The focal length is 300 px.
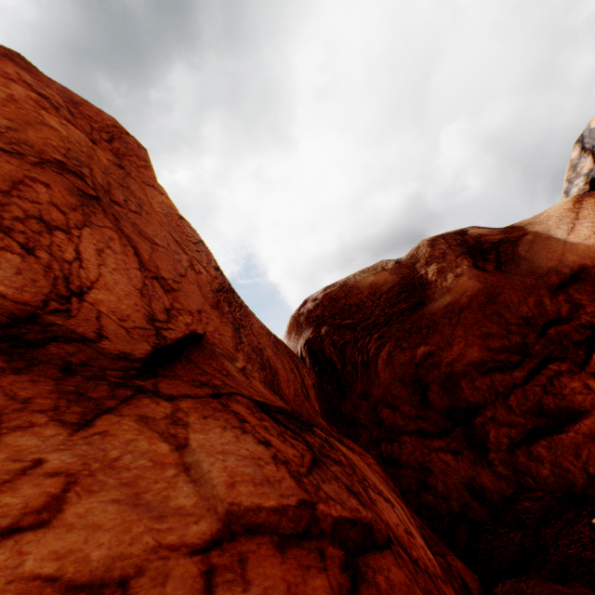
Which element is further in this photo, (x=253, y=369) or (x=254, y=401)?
(x=253, y=369)

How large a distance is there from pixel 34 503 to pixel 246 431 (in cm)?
187

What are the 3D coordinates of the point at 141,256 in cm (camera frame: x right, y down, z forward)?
(-305, -81, 582)

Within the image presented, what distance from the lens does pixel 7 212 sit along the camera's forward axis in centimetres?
384

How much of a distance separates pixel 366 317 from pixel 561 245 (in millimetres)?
7274

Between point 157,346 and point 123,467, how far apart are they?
260 cm

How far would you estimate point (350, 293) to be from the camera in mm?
14359

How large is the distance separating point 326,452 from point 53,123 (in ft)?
26.9

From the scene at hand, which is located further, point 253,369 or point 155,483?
point 253,369

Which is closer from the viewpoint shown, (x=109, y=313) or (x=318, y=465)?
(x=318, y=465)

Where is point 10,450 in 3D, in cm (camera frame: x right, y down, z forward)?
(-188, 100, 195)

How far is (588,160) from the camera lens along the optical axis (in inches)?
866

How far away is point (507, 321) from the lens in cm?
955

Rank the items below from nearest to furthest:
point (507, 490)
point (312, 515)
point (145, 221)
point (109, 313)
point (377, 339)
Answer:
point (312, 515) < point (109, 313) < point (145, 221) < point (507, 490) < point (377, 339)

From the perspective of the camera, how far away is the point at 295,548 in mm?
2094

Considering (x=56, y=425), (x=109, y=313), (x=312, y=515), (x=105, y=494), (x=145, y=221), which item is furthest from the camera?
(x=145, y=221)

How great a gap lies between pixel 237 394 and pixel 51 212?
3878mm

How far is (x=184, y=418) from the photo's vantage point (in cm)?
299

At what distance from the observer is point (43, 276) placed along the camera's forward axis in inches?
149

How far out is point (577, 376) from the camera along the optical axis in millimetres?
8117

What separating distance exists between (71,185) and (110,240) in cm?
114

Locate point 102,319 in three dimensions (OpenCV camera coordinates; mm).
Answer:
(-2680, 301, 4094)

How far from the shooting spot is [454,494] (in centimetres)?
940
